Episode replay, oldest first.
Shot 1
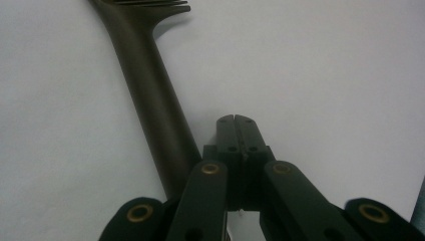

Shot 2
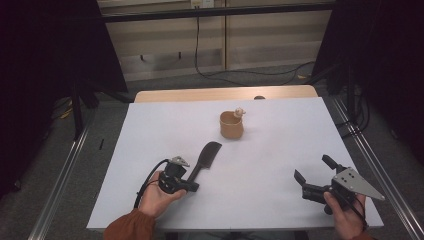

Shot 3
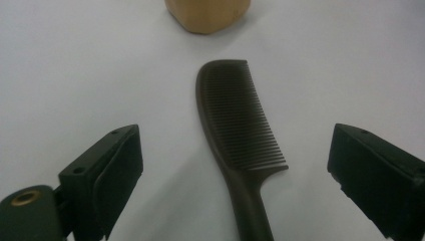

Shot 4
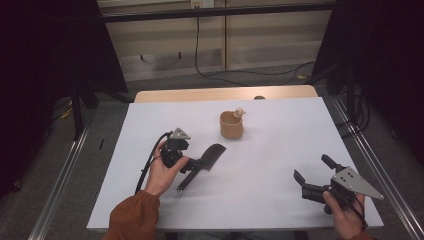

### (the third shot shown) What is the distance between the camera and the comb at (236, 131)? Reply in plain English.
Around 0.165 metres.

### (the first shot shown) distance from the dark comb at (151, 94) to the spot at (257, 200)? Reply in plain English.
Roughly 0.056 metres.

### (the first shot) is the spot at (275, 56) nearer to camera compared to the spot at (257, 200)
Nope.

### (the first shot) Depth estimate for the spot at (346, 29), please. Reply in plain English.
Looks like 0.173 metres.

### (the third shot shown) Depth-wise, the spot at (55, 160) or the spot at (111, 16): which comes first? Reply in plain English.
The spot at (55, 160) is closer to the camera.

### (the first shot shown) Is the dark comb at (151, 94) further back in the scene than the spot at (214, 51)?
Nope.

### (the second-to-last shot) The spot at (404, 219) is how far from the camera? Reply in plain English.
0.063 metres.

